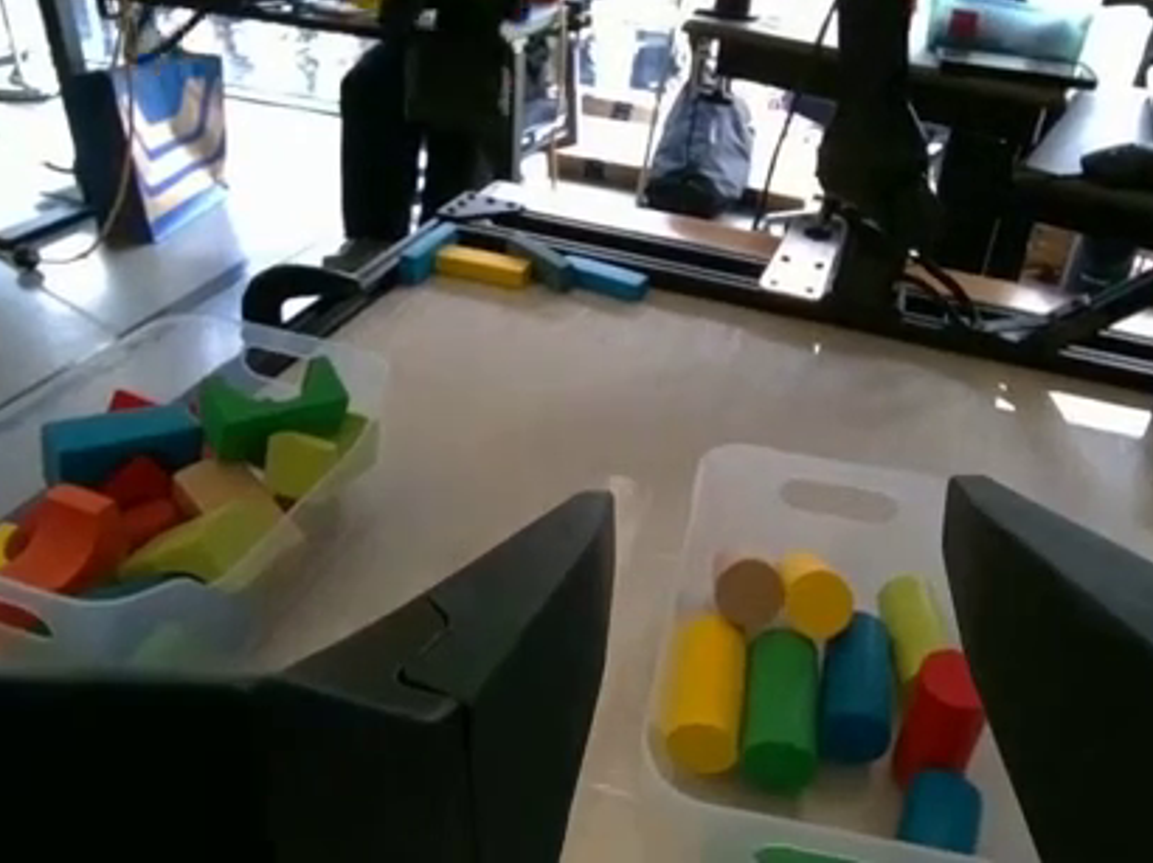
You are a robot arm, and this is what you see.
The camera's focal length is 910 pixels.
To get to the green block @ (240, 417), must the red cylinder @ (946, 718) move right or left in the picture?
Answer:
Left
Vertically in the frame, which direction is the red cylinder @ (946, 718) from the blue block @ (88, 445): down or up?
Answer:
Down
Which way, left or right, should the green block @ (240, 417) be dragged across the image to reach the yellow cylinder @ (701, 723)?
Answer:
Right
To reach the blue block @ (88, 445), does the red cylinder @ (946, 718) need to go left or right, judging by the image?
Answer:
Left
